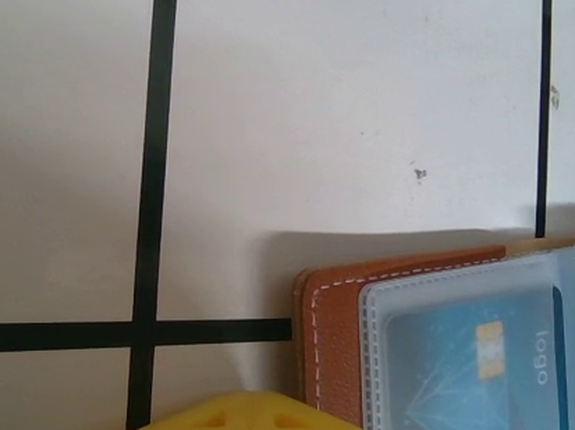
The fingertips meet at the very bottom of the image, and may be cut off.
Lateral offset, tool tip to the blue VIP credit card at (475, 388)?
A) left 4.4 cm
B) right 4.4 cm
B) right 4.4 cm
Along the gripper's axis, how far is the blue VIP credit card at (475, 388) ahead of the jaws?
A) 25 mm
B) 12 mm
B) 12 mm
